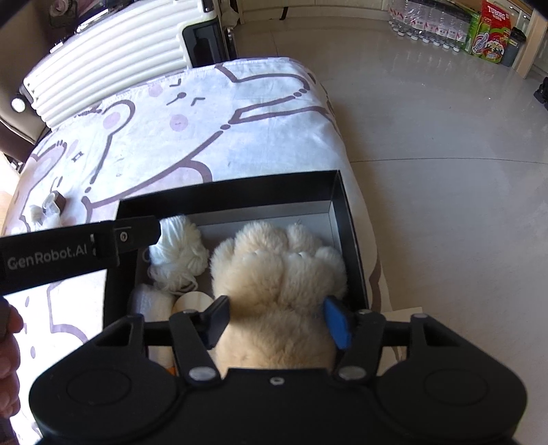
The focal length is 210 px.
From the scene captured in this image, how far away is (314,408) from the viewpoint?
4.2 cm

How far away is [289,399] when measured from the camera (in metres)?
0.045

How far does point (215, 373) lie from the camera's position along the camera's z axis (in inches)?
2.13

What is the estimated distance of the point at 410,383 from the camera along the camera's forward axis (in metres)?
0.042

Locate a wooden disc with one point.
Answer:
(191, 301)

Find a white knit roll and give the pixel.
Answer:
(151, 304)

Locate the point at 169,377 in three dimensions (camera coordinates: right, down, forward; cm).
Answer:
(-3.2, 4.4, 4.9)

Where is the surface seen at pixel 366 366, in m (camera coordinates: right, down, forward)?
(0.029, 0.043, 0.055)

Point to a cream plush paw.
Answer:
[277,266]

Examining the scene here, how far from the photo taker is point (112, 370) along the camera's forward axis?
0.142 feet

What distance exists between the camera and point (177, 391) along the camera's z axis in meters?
0.044

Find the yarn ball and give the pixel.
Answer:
(180, 253)

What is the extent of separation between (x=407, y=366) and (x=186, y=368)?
0.230 feet

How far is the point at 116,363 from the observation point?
47 mm

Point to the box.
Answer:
[232, 198]

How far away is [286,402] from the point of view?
44mm
